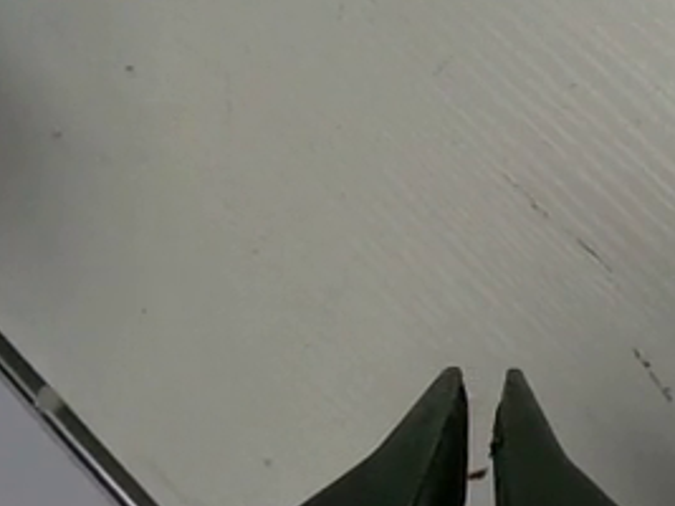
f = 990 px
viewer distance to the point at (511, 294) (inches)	10
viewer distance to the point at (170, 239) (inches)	12
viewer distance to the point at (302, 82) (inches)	11
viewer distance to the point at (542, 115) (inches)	10
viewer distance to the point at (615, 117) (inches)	9
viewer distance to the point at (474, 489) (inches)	4
